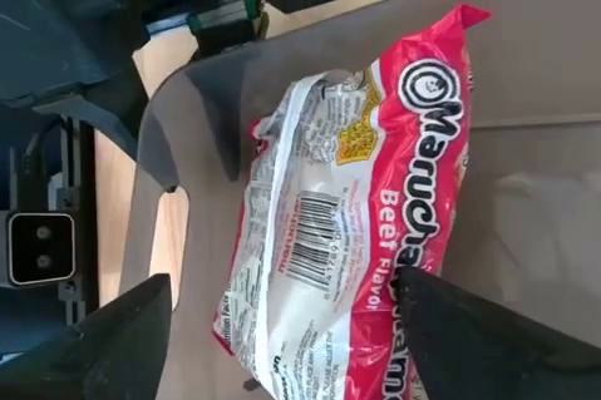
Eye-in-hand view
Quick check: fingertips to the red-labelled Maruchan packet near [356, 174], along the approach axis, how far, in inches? About 0.6 inches.
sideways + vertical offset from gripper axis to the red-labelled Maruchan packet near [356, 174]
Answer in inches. It's 0.8 inches right and 1.2 inches up.
